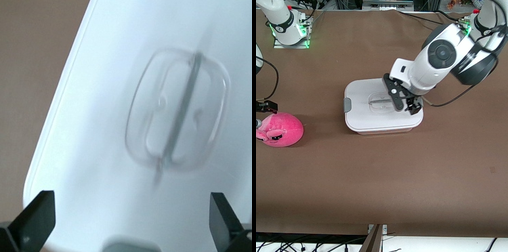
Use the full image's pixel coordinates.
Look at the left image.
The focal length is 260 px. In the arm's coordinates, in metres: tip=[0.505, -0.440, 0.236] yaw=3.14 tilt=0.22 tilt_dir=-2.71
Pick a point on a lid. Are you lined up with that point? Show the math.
Lid: pixel (134, 35)
Going straight down, the gripper lands at: (120, 164)
Offset right in the image ≈ 0.015 m
Offset up in the image ≈ 0.124 m
Image right, in the arm's axes = (cos(yaw), sin(yaw)) = (cos(3.14), sin(3.14)) = (-1.000, 0.002)
Image up, in the arm's axes = (-sin(yaw), cos(yaw)) = (-0.002, -1.000)
Move = offset right × image right + offset up × image up = 0.015 × (-1.000, 0.002) + 0.124 × (-0.002, -1.000) = (-0.015, -0.124) m
New position = tip + move = (0.505, -0.440) + (-0.015, -0.124) = (0.490, -0.564) m
Distance to move = √((-0.015)² + (-0.124)²) = 0.125 m
Lined up (within 0.02 m)? 0.125 ≥ 0.02, so no
